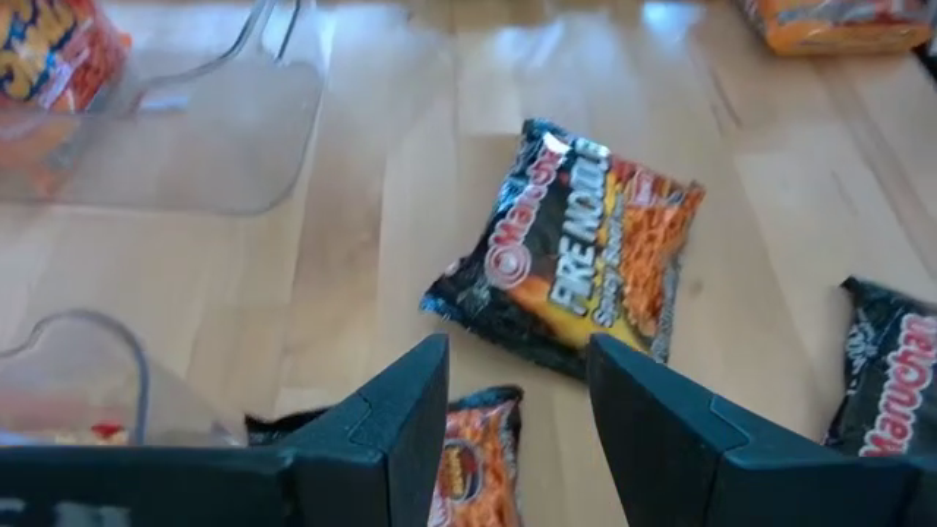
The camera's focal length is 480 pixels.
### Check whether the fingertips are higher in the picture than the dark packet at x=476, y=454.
yep

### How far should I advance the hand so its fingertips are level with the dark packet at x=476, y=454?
61mm

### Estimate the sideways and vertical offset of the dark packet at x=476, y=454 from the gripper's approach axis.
left 9mm, then down 84mm

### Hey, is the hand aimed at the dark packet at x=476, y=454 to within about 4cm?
nope

